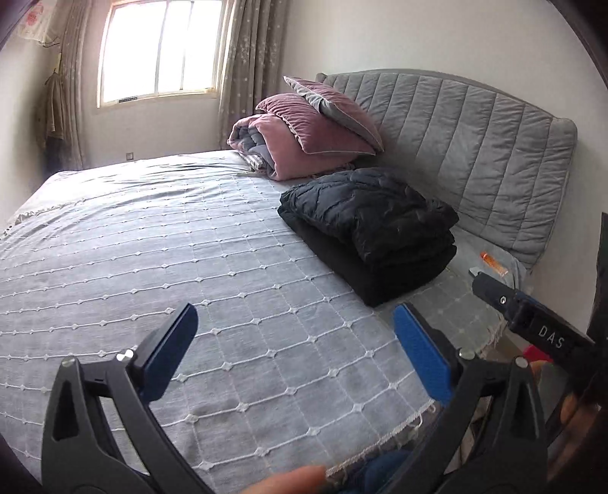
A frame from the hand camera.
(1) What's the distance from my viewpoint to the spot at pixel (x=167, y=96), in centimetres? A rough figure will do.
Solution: 176 centimetres.
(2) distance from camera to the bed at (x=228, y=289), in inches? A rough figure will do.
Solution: 16 inches.
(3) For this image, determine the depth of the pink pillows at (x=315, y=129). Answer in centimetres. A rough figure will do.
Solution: 87 centimetres.
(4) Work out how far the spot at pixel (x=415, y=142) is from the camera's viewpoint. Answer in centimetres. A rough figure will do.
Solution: 87 centimetres.
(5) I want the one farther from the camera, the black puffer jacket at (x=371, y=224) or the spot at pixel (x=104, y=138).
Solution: The spot at pixel (x=104, y=138).
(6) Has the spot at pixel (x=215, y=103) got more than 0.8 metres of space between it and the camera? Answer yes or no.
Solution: Yes.
